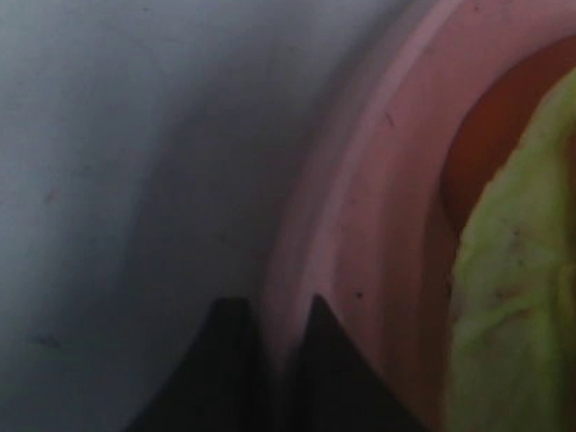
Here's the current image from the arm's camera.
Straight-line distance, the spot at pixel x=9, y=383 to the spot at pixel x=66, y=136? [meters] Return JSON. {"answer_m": 0.045}
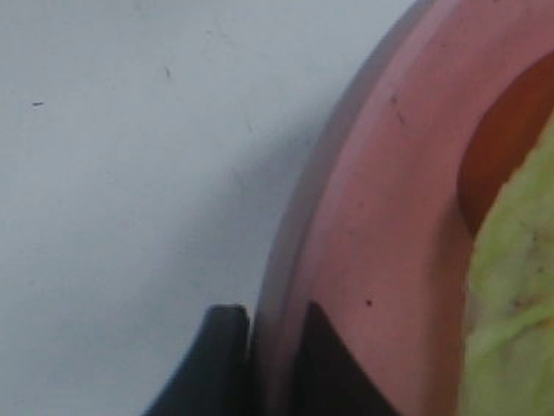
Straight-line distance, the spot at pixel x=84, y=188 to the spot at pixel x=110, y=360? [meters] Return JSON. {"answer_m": 0.071}
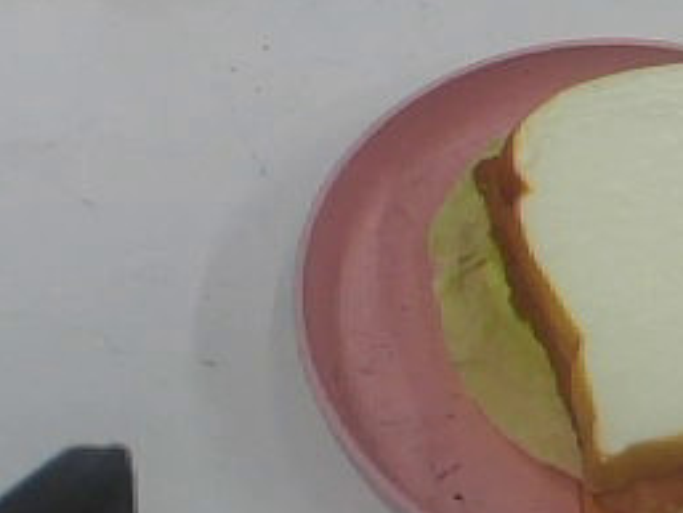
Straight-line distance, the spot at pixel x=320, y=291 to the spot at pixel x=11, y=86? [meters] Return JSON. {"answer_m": 0.163}
